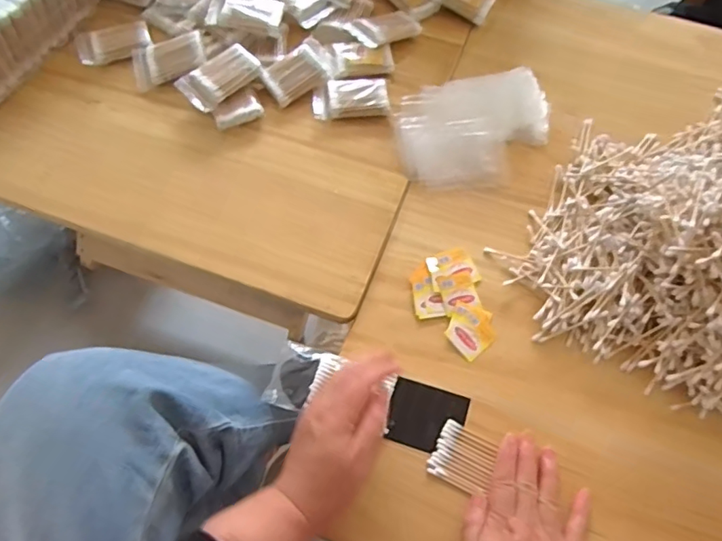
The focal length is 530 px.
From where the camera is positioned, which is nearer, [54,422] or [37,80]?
[54,422]

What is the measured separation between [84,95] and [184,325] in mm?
579

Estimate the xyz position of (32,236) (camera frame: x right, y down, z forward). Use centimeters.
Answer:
(-64.7, -6.8, 103.8)

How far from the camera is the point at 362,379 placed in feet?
1.41

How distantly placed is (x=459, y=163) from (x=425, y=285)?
16.1cm

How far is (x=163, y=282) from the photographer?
1.07 meters

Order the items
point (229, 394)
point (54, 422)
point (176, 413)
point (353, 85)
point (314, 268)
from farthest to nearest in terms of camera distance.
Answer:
point (353, 85) → point (314, 268) → point (229, 394) → point (176, 413) → point (54, 422)

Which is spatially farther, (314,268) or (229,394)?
(314,268)

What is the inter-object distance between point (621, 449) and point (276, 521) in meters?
0.33

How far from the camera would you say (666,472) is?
0.49 metres

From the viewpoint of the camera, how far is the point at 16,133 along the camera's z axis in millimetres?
635

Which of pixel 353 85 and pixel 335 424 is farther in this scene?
pixel 353 85

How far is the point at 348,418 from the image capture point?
412 mm

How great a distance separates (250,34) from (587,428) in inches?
23.94

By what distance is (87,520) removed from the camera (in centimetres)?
36.3

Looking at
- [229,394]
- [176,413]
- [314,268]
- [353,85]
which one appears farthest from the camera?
[353,85]

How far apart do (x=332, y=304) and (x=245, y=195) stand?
0.17 m

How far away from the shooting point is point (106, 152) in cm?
64.3

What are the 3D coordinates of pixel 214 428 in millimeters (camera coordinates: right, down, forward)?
(-123, 133, 446)

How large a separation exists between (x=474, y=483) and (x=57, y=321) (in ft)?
3.14

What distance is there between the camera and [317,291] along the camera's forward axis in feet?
1.81

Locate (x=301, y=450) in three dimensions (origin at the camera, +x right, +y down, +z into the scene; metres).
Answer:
(-0.046, 0.139, 0.411)

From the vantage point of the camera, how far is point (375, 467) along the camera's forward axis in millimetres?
478
